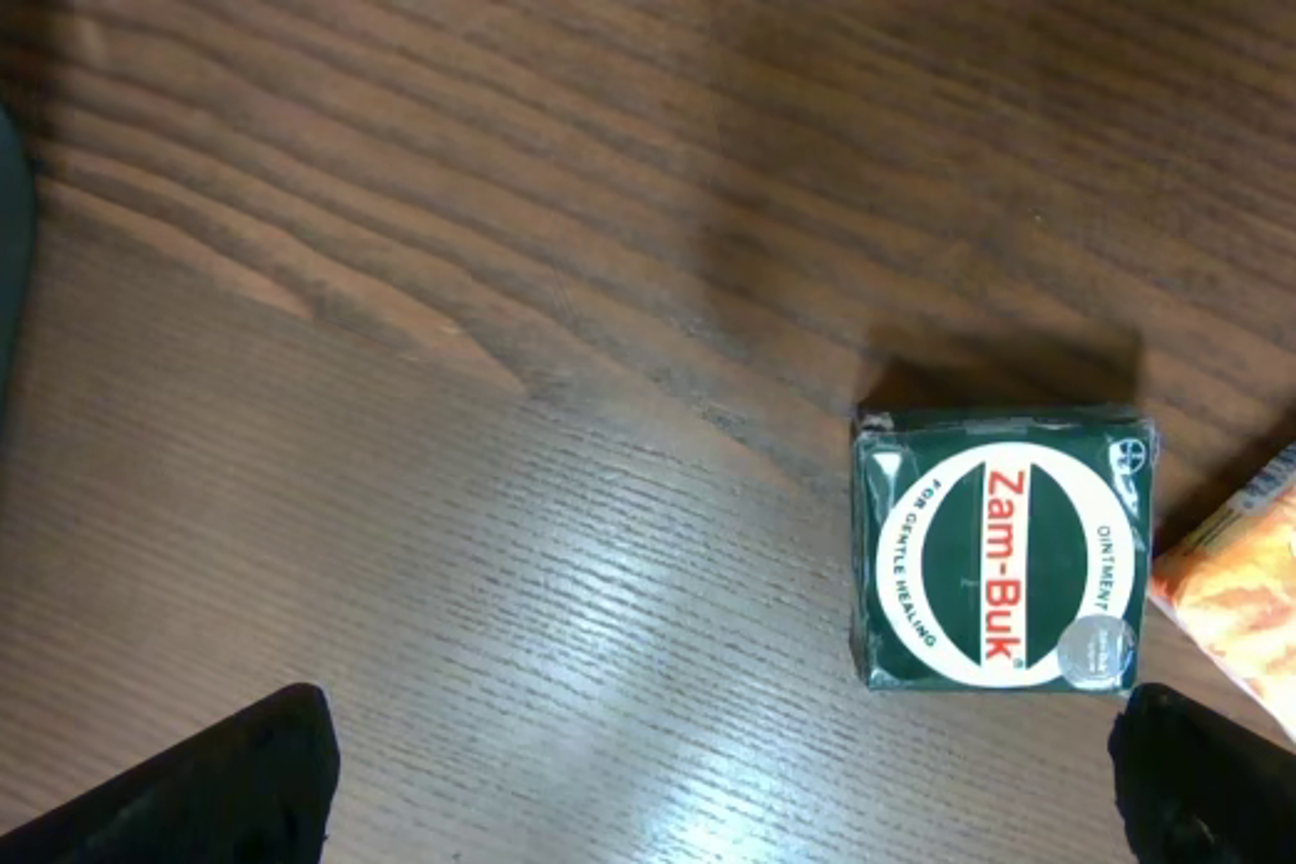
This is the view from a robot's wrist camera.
check: width of the green Zam-Buk box < 5 in?
yes
